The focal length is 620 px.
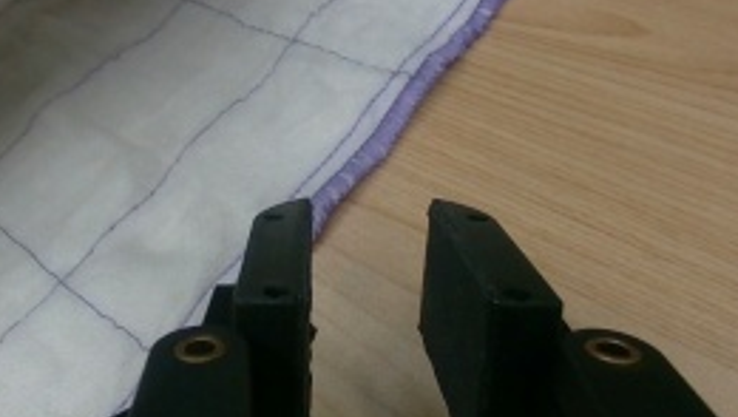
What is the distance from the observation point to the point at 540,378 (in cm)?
7.5

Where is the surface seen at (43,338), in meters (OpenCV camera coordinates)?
(-0.073, 0.029, 0.131)

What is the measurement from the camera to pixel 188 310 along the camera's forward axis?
13.5 centimetres

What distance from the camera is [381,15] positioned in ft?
0.644

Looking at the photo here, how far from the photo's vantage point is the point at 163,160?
0.162 m

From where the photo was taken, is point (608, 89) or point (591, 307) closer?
point (591, 307)

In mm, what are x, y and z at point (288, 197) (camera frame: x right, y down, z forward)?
(-21, -3, 154)

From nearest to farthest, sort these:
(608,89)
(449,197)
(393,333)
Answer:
(393,333), (449,197), (608,89)

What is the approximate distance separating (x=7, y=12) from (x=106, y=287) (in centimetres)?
12.2

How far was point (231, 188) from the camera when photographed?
15.6 centimetres

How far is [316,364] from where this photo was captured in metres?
0.128

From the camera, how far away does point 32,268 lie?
142 millimetres

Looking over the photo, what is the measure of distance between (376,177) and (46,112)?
3.91 inches

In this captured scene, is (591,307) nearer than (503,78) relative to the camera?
Yes

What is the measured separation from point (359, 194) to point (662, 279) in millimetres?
71

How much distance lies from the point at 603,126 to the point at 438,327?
9.9cm

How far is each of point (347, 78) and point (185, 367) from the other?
0.128 metres

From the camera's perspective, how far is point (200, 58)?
18.6cm

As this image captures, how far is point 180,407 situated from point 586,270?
4.20 inches

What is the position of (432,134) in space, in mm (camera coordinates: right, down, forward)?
(16, -19, 167)

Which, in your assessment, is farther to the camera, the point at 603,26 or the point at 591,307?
the point at 603,26

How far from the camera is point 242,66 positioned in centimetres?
18.3

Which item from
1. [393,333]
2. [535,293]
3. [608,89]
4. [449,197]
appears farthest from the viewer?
[608,89]
